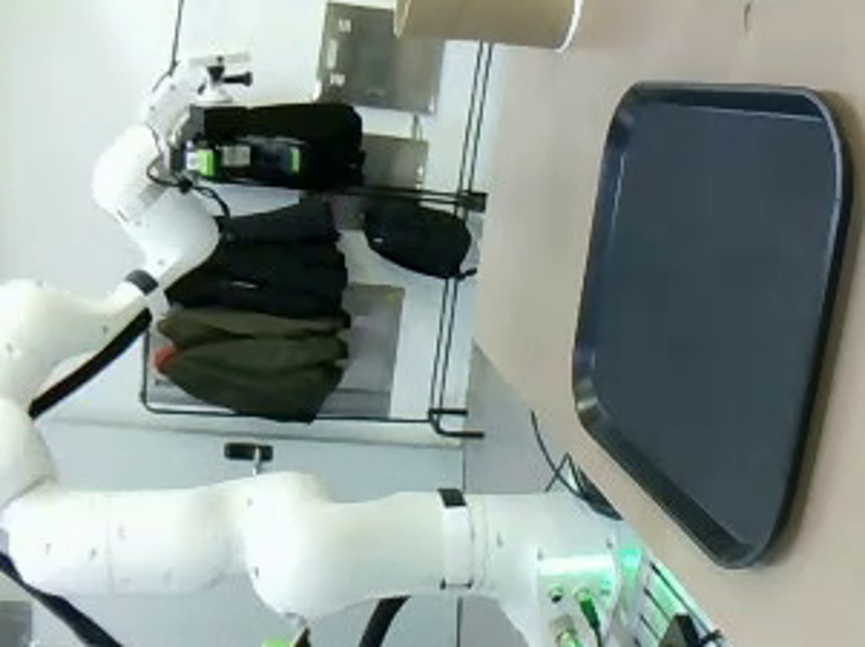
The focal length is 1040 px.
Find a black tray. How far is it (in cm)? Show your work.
Location: (725, 179)
Edges: (675, 516), (741, 87)
Span in pixels = sqrt((741 - 675)^2 + (516 - 87)^2) = 434 px
Physical span ≈ 26.4 cm
Depth = focal length * physical span / span in pixels = 1040 * 26.4 / 434 = 63.3 cm
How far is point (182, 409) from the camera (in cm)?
424.1
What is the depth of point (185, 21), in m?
3.904
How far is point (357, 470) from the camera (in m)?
4.586
